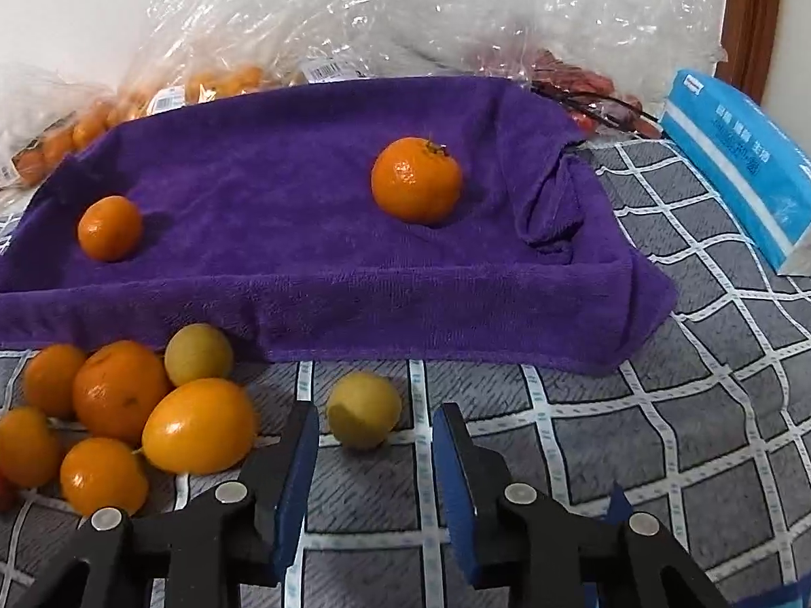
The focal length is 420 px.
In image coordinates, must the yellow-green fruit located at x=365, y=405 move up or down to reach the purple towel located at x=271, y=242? up
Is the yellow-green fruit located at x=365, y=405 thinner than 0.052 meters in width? Yes
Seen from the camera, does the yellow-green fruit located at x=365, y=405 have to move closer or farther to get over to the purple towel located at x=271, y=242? farther
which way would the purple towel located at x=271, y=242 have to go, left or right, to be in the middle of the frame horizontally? right
